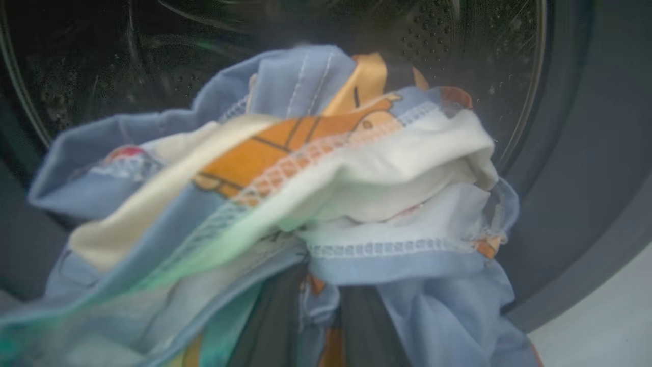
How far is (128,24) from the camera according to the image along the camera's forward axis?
0.238 metres

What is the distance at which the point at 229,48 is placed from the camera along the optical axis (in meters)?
0.289

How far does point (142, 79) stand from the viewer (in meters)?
0.261

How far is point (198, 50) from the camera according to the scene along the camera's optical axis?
276 millimetres

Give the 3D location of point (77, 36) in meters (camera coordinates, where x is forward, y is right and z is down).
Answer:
(0.196, -0.208, -0.120)

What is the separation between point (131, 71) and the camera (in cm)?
24.8

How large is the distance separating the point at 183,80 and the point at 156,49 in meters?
0.038

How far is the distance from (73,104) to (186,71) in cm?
11.3

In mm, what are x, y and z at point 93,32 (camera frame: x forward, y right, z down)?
(209, -207, -130)

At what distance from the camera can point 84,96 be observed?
0.682 feet

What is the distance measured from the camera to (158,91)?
0.276m

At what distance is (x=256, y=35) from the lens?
0.291 meters

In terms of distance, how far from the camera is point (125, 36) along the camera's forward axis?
23.7 centimetres

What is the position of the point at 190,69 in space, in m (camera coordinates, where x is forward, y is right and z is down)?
(0.280, -0.155, -0.125)
